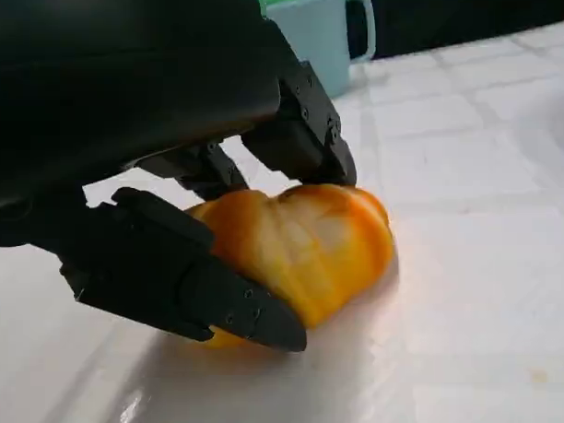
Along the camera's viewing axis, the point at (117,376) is 14.9 cm out.
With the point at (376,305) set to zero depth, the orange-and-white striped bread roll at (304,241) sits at -2.6 cm.
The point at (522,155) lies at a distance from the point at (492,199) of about 5.3 cm.
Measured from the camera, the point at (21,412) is 14.6 cm away.
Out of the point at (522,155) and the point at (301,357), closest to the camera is the point at (301,357).
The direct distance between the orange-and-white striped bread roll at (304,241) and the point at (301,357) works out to 4.7 cm.
